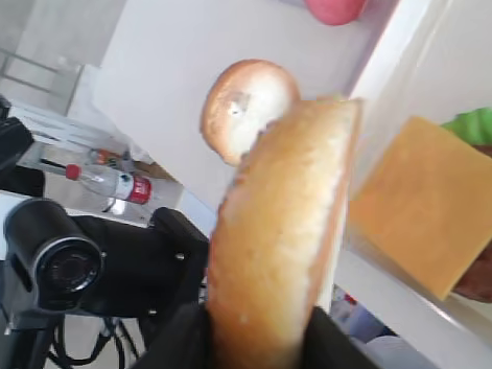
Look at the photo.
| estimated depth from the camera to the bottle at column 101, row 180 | 45.9 inches |
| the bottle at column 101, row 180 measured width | 2.5 inches |
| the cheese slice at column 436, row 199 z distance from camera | 12.5 inches |
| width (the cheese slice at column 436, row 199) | 3.4 inches |
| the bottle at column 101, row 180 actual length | 8.5 inches |
